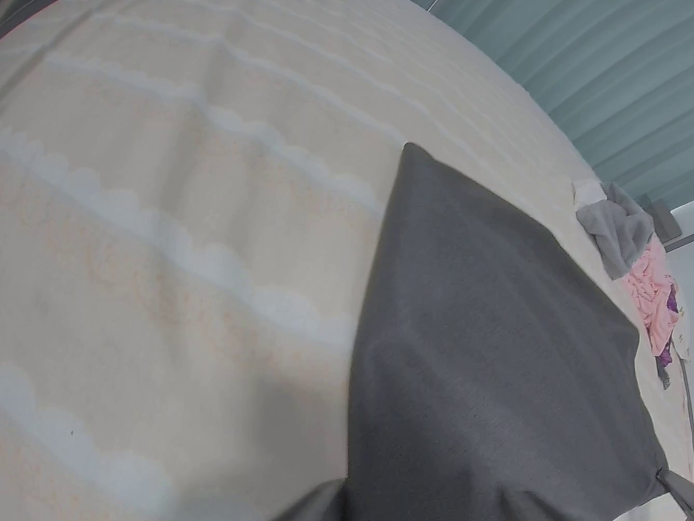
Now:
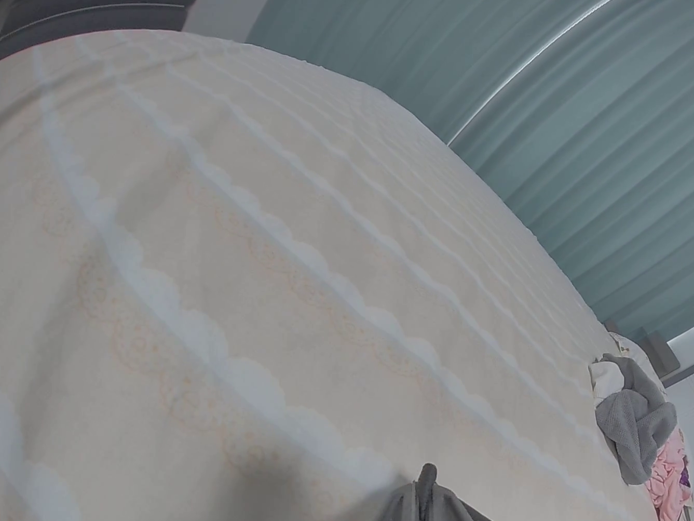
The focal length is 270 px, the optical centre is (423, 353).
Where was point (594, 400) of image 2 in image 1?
[574, 205]
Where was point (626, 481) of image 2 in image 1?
[609, 274]
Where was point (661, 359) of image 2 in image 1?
[663, 225]
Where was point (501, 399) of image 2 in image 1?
[480, 148]
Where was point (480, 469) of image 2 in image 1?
[465, 165]
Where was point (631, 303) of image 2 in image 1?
[633, 168]
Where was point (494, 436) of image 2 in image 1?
[474, 159]
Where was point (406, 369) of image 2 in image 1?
[410, 109]
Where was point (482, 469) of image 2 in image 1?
[466, 166]
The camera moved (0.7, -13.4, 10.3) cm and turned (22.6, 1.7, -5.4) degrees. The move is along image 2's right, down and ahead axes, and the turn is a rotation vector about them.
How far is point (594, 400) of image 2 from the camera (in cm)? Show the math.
In image 1: (574, 205)
Lens distortion: too large to triangulate
Depth by eye ≈ 36.6 cm
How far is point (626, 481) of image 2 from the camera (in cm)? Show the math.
In image 1: (609, 274)
Lens distortion: too large to triangulate
Depth by eye ≈ 31.8 cm
